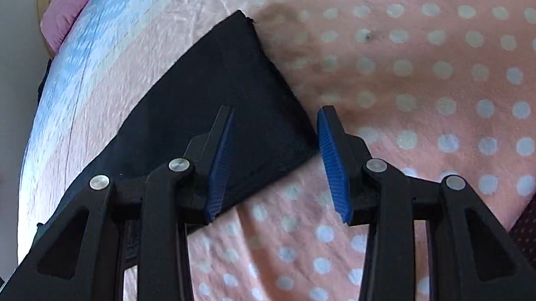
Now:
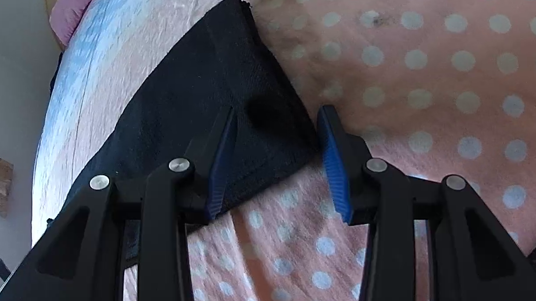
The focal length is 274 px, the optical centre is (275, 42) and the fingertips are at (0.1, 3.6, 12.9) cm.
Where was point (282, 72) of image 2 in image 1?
[284, 81]
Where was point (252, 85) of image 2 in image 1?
[260, 91]
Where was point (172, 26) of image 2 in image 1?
[173, 38]
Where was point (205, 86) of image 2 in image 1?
[217, 91]
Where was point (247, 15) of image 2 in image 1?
[252, 30]
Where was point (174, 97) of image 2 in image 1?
[183, 103]
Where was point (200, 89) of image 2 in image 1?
[212, 94]
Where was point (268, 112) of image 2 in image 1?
[271, 114]
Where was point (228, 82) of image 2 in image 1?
[239, 88]
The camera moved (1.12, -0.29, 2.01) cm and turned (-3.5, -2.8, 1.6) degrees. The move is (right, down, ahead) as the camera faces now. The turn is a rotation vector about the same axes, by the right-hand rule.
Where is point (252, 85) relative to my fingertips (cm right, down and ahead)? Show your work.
Match in image 1: (260, 91)
Lens distortion: small
Corrected for the turn = (260, 91) rotated by (3.5, 2.8, -1.6) degrees = (275, 74)
Parallax in x = 275 − 252 = 23 px
Pixels from centre = 275 − 275 = 0 px
Depth = (focal length × move right − pixels from centre × move ahead) / parallax = (274 × 1.12 − 0 × 2.01) / 23 = (306.88 − 0) / 23 = 306.88 / 23 = 13.3 cm
Right of the camera = (x − centre x) × depth / focal length = (252 − 275) × 13.3 / 274 = -1.1 cm
Down from the camera = (y − centre y) × depth / focal length = (85 − 42) × 13.3 / 274 = 2.1 cm
From the fingertips = (right, down, depth) − fingertips = (-1.1, 2.1, 13.3) − (0.1, 3.6, 12.9) = (-1.2, -1.5, 0.4) cm
Between the fingers? maybe
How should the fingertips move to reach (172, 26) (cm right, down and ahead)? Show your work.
Match in image 1: (173, 38)
Lens distortion: too large to triangulate
Depth ≈ 29.8 cm
Right of the camera ≈ -11.7 cm
Down from the camera ≈ -1.8 cm
From the fingertips = (right, down, depth) − fingertips = (-11.7, -1.8, 29.8) − (0.1, 3.6, 12.9) = (-11.8, -5.4, 16.9) cm
Between the fingers? no
